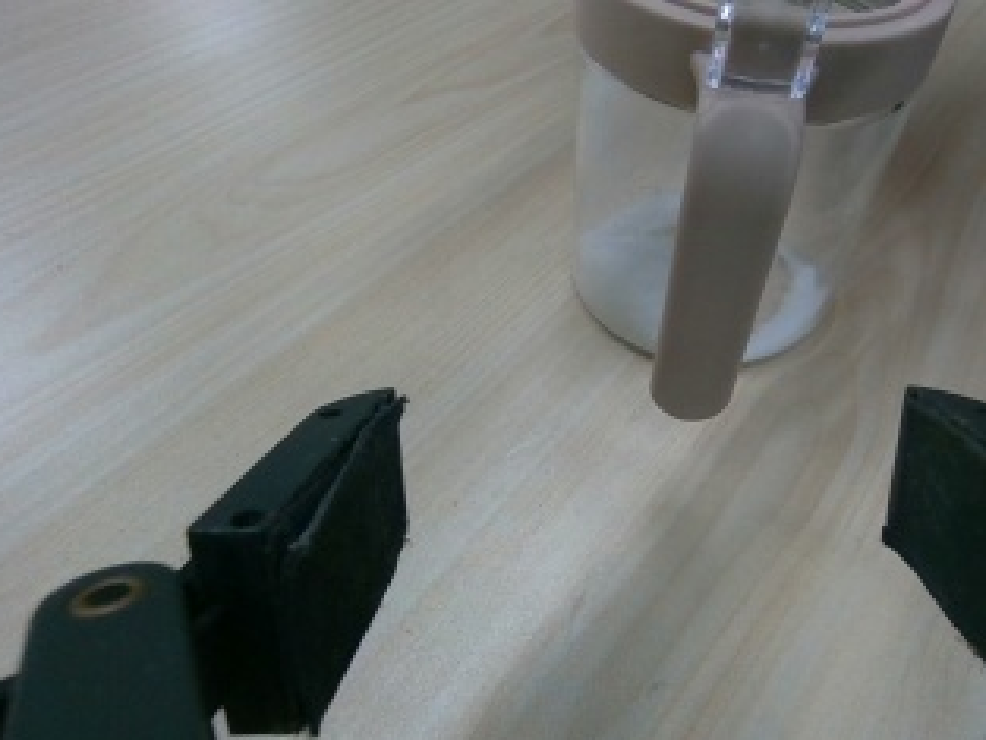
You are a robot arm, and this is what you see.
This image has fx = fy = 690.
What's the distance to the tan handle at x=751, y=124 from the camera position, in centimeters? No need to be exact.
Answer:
11 cm
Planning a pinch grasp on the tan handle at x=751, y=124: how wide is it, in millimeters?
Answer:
17 mm
